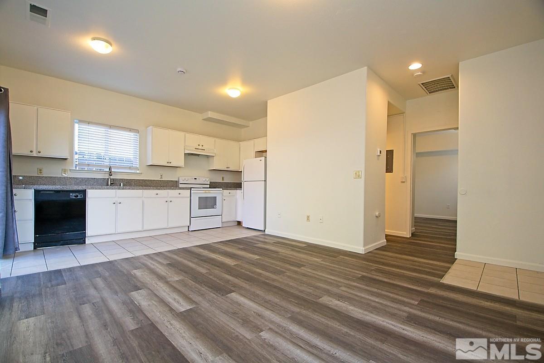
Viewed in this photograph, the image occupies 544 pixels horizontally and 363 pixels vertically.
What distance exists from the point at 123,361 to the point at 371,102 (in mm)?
4060

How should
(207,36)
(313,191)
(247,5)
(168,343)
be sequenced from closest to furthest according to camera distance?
(168,343), (247,5), (207,36), (313,191)

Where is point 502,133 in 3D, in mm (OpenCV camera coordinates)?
(3020, -627, 3193)

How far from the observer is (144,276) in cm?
262

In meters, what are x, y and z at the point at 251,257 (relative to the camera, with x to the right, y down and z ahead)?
(-0.28, 1.06, 3.37)

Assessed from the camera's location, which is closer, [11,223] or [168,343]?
[168,343]

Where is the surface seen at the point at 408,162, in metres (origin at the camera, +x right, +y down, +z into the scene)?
(2.76, -0.39, 4.92)

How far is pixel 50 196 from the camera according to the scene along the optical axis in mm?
3766

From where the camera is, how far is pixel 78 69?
3.82 metres

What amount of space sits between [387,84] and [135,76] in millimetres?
4259

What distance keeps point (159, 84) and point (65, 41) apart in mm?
1433

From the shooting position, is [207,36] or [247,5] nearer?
[247,5]

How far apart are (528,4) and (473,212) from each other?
2.39m

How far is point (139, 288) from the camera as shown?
2307 millimetres

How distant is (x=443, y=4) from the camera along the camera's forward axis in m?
2.37

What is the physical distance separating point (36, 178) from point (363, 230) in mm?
5291

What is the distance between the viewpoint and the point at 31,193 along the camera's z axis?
11.8 ft

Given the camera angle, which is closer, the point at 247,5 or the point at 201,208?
the point at 247,5

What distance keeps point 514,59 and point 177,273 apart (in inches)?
194

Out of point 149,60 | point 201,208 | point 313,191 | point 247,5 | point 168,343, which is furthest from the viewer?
point 201,208

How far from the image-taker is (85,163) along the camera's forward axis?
4.47 metres

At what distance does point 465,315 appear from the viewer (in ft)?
6.21

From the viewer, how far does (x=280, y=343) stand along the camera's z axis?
152 cm
